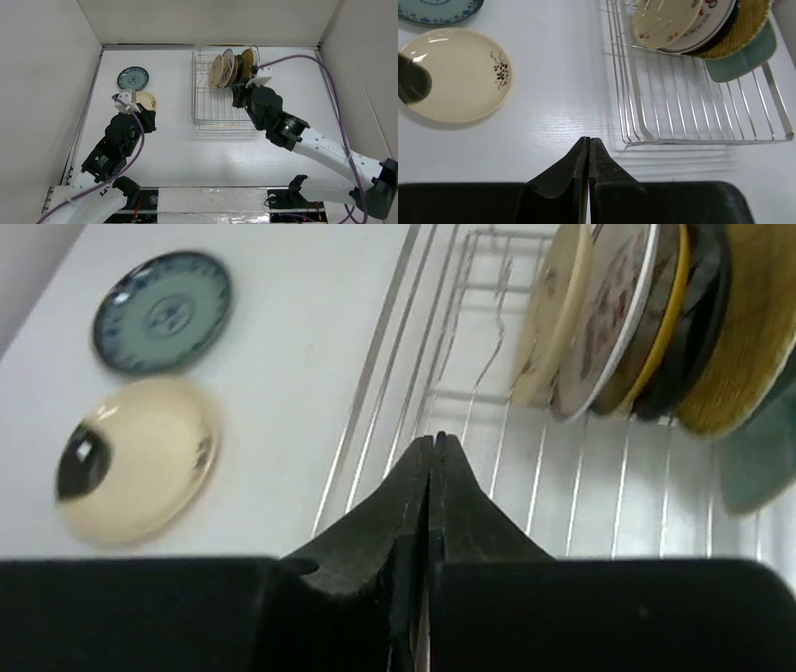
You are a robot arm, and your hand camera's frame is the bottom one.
Question: Under 40 cm from my fingertips to the white plate at (620, 281)?
Answer: Yep.

Question: How far off is the woven tan plate at (763, 292) from the hand's fingertips?
Answer: Approximately 27.8 cm.

Question: how much further does the gripper need to advance to be level with the pale green plate at (791, 433)
Answer: Approximately 10.0 cm.

Question: Checking alignment with the black plate at (709, 305): does the arm go left or right?
Answer: Right.

Question: Sideways, where's the pale green plate at (791, 433) compared to the fingertips?
Answer: Right: 18.0 cm.

Question: What's the forward offset of the small cream dotted plate at (552, 314) from the fingertips along the tool axis?
Answer: Approximately 21.1 cm.

Question: Left of the end effector or right of it, where's the small cream dotted plate at (552, 314)?
Answer: Right.

